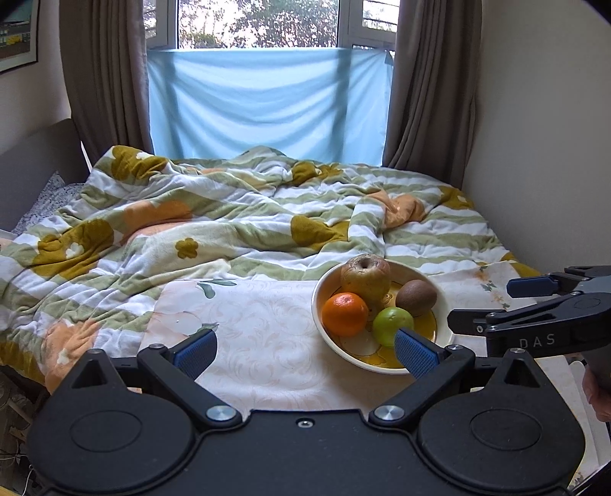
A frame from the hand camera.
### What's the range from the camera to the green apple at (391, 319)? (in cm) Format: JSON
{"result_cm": 32.5}

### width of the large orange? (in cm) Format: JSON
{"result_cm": 5.5}

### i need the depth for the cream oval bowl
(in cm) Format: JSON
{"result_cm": 40.0}

